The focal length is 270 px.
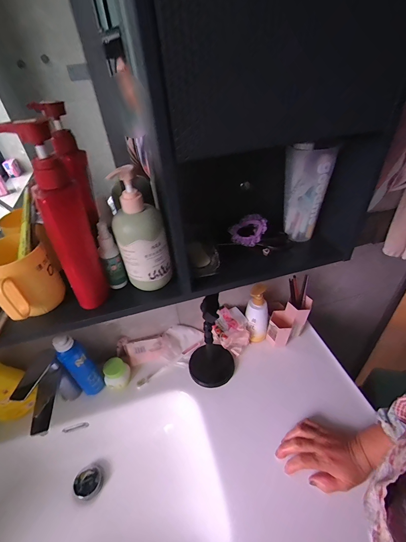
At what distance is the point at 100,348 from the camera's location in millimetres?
669

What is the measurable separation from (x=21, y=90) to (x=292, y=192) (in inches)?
92.52

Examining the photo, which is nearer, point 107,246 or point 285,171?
point 107,246

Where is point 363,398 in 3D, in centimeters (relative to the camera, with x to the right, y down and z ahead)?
(35.0, 27.8, 58.8)

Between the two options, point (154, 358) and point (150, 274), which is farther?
point (154, 358)

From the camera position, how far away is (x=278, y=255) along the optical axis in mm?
500

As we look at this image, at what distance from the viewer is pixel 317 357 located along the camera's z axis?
67.3 centimetres

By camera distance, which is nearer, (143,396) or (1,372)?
(1,372)

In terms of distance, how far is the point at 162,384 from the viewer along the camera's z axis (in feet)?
2.17

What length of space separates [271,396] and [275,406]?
0.99 inches

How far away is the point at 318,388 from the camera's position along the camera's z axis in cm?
63.9

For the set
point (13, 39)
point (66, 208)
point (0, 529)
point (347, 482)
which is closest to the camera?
point (66, 208)

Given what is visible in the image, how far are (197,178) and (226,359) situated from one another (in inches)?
17.21

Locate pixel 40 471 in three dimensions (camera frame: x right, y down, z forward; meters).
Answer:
(-0.367, 0.453, 0.608)

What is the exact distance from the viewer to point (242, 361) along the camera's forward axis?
2.274ft

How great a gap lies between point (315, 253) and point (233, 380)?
0.37 metres

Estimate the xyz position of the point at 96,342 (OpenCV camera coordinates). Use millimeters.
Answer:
(-263, 177, 664)

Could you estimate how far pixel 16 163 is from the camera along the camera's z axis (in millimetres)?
1855

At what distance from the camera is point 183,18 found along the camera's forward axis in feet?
0.78

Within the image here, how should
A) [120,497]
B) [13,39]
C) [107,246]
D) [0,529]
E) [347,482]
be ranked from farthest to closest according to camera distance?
[13,39] → [120,497] → [0,529] → [347,482] → [107,246]

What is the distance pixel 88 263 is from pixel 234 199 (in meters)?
0.29

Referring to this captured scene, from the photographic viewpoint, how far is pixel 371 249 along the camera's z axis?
0.72 meters

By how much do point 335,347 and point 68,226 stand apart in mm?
1199
